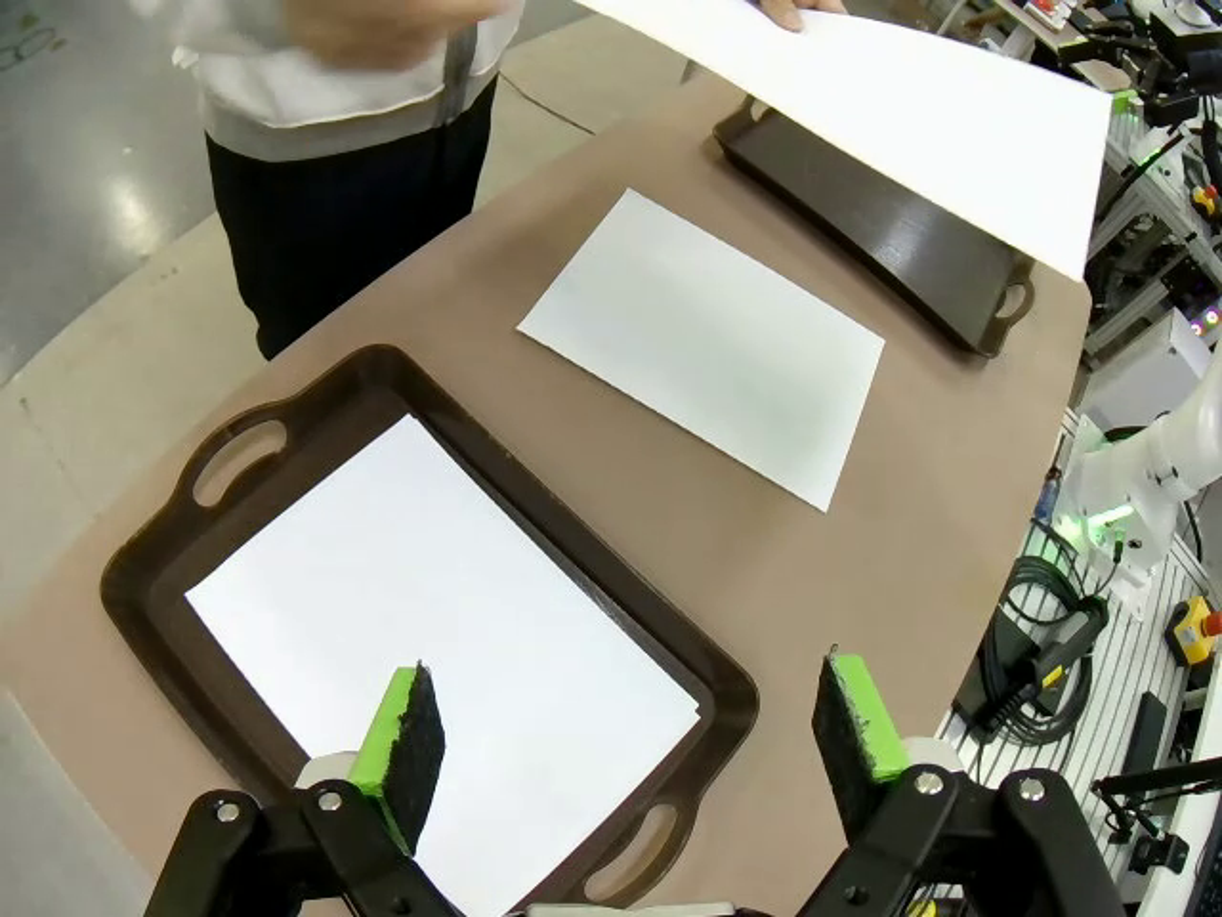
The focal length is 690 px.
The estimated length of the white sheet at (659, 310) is 30 cm.
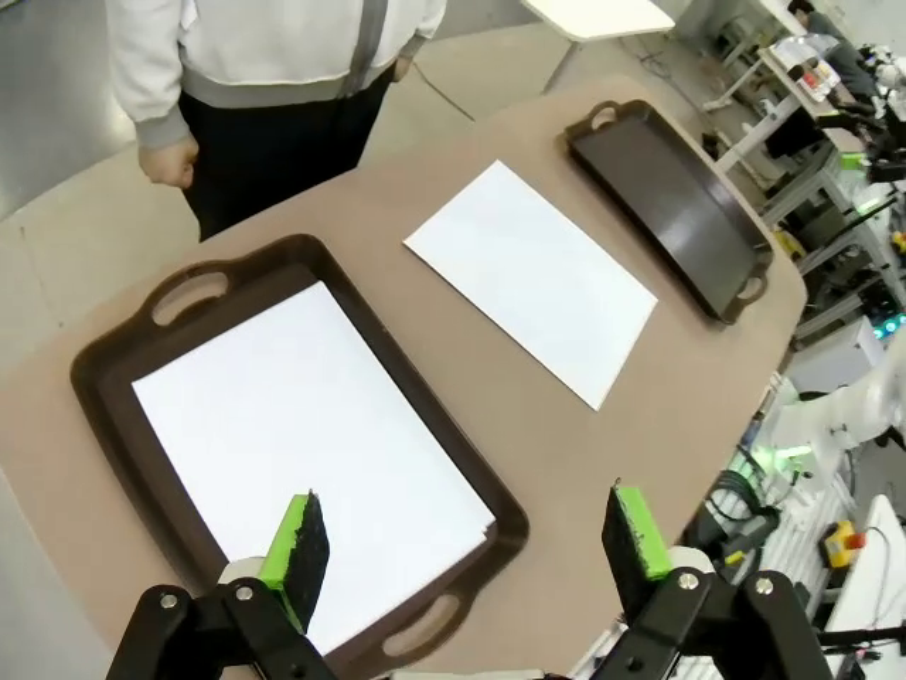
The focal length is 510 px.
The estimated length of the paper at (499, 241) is 30 cm.
